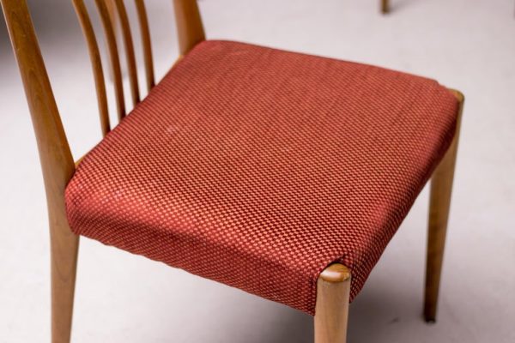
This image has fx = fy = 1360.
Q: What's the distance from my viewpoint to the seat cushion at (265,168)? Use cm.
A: Seen from the camera, the seat cushion at (265,168) lies at a depth of 191.1 centimetres.
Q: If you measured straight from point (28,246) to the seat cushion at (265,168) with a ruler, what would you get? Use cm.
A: The Euclidean distance from point (28,246) to the seat cushion at (265,168) measures 71.8 centimetres.
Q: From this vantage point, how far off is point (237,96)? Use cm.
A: Point (237,96) has a depth from the camera of 205.3 centimetres.
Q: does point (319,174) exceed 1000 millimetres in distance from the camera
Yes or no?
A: Yes
